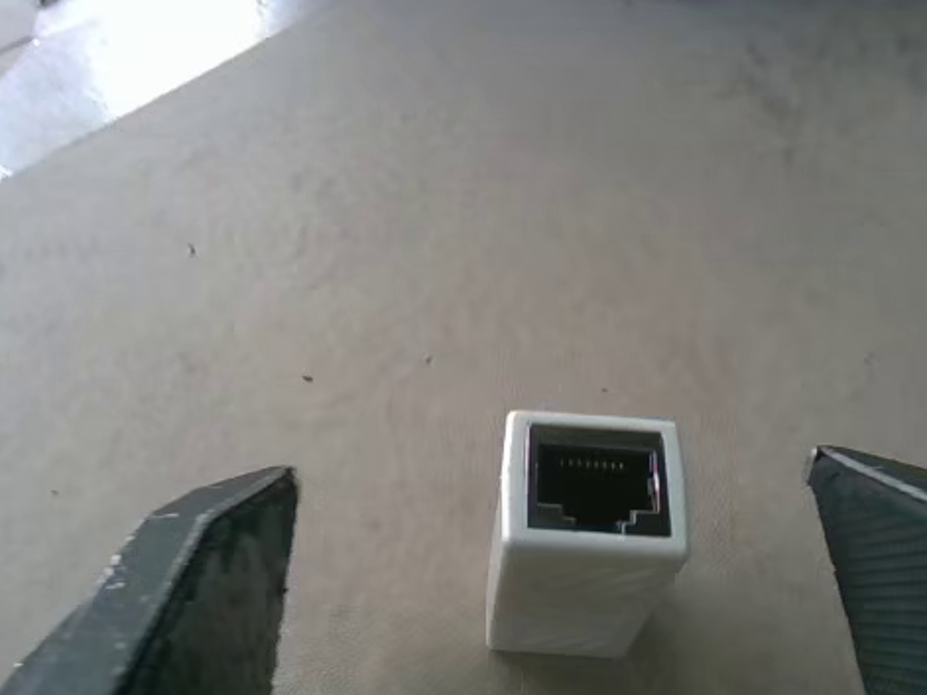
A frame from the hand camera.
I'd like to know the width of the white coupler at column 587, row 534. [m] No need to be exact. 0.02 m
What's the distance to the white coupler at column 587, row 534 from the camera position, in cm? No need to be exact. 8 cm
